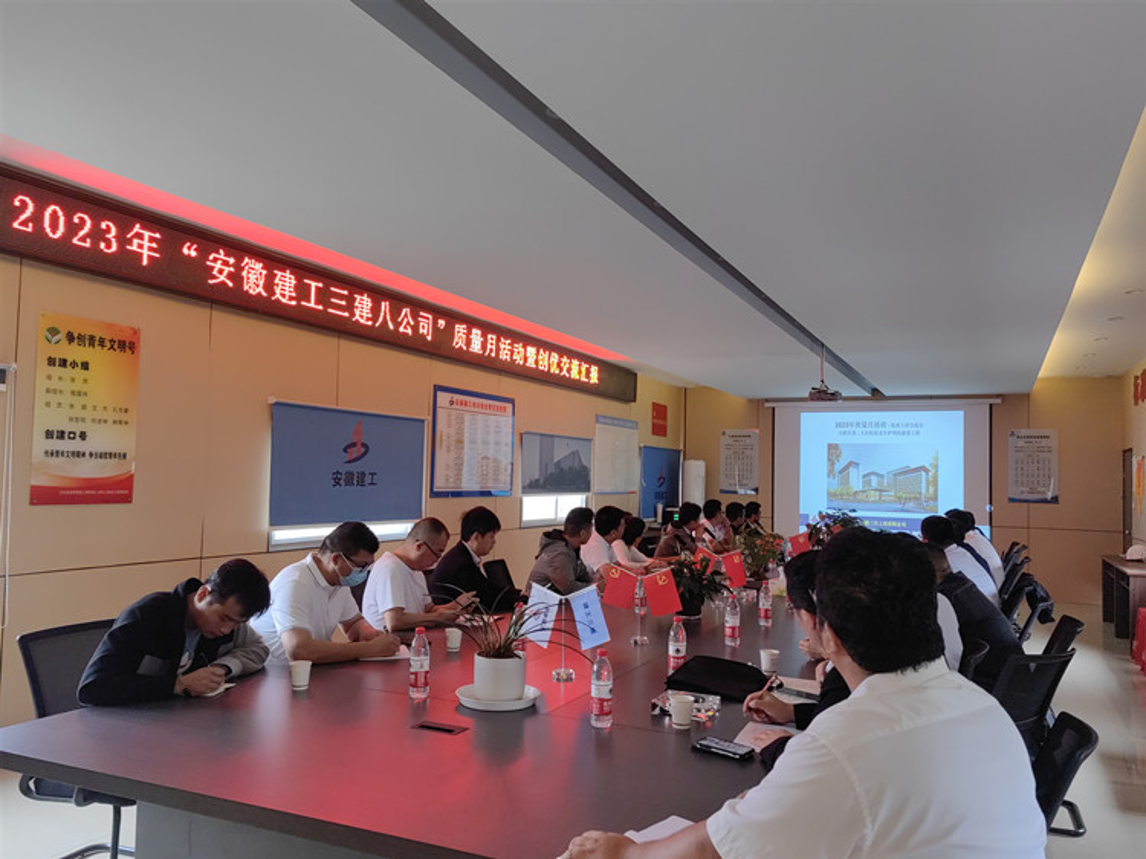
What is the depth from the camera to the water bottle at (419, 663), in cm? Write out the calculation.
Edge pixels: (420, 627), (419, 700)
Actual span parallel to the image plane ~ 25.7 cm
Span in the image = sqrt((420 - 419)**2 + (700 - 627)**2) = 73 px
Focal length ~ 890 px
Depth = focal length * actual span / span in the image = 890 * 25.7 / 73 = 313.3 cm
